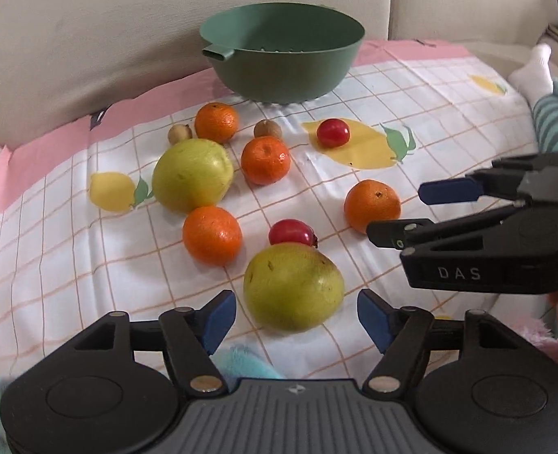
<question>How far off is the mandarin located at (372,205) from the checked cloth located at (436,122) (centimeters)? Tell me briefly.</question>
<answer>It comes to 18.8 cm.</answer>
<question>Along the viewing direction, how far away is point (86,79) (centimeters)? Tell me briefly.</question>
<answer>It's about 34.0 cm away.</answer>
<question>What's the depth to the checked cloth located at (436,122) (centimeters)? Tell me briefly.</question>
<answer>Around 32.1 cm.</answer>
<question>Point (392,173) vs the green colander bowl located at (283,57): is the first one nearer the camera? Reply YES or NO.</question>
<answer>NO</answer>
